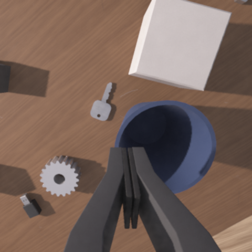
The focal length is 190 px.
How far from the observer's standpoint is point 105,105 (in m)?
0.213

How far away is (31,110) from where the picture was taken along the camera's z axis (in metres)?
0.211

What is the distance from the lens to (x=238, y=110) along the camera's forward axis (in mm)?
229

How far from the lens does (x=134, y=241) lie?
263 mm

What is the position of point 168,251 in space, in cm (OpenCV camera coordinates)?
(1.5, 4.6, 7.2)

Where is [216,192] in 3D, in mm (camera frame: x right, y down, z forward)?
(110, 83, 252)

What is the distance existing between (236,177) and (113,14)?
236 millimetres

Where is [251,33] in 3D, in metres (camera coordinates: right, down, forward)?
(0.126, -0.094, 0.210)

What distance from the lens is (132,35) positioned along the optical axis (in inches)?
7.92

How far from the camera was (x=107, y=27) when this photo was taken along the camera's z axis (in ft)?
0.648

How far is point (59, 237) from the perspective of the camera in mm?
254

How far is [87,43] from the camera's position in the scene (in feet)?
0.654

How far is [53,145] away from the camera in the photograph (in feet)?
0.732
